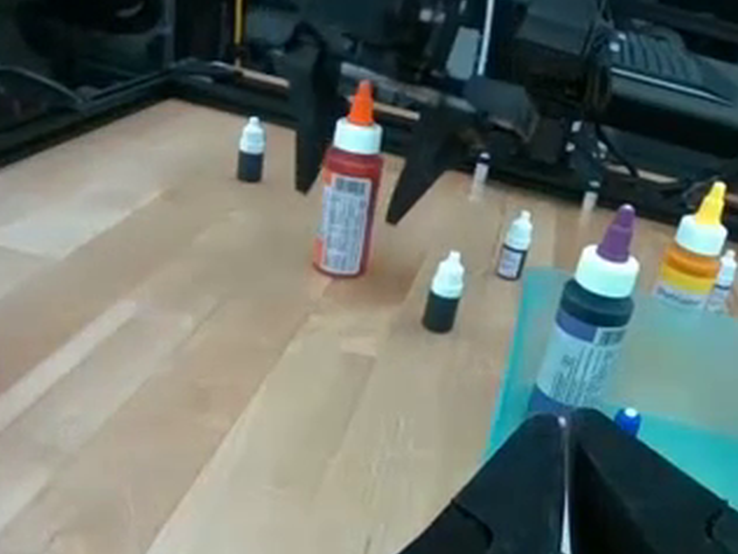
Operator: what is the distance from camera to pixel (557, 237) minus the distance to pixel (110, 466)
In millimetres, please. Answer in JSON.
Robot: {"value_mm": 321}
Operator: ok so pixel (694, 513) and pixel (106, 22), which one is further away from the camera in this shot
Answer in JSON.
Robot: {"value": "pixel (106, 22)"}
Operator: Can you measure pixel (531, 403) to pixel (589, 543)? In millimetres, please. Answer in JSON.
Robot: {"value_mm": 310}
Operator: Which lies at a shorter distance from the camera: pixel (531, 403) or pixel (589, 543)? Answer in JSON.
Robot: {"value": "pixel (589, 543)"}
Operator: So how far away from us is pixel (587, 358) in this picture? In millimetres, please. Answer in JSON.
Robot: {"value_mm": 354}
Operator: Measure the straight-line distance from pixel (694, 513) to pixel (110, 466). In millimetres, please. Answer in JSON.
Robot: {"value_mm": 291}
